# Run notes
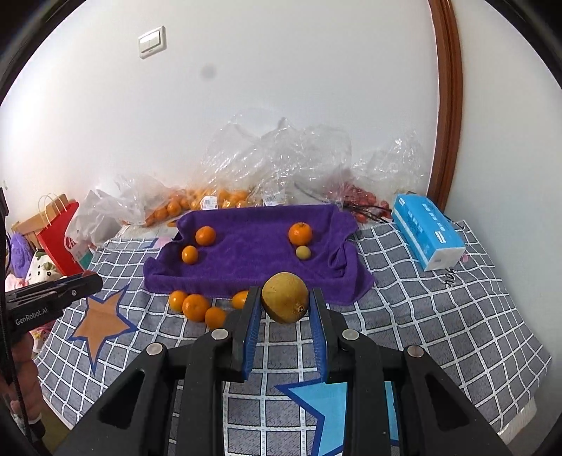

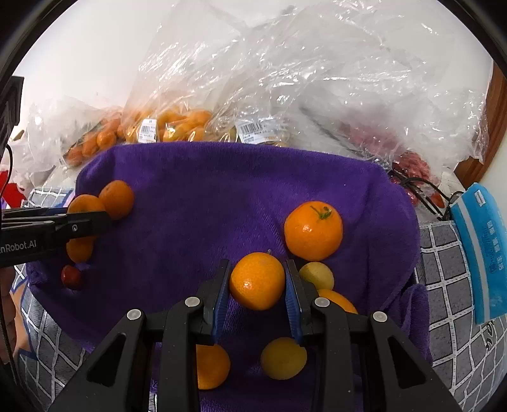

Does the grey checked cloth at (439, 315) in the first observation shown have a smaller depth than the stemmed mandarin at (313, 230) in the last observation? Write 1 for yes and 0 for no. 0
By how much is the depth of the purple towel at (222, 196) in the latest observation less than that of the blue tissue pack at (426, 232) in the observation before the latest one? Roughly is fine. 124 mm
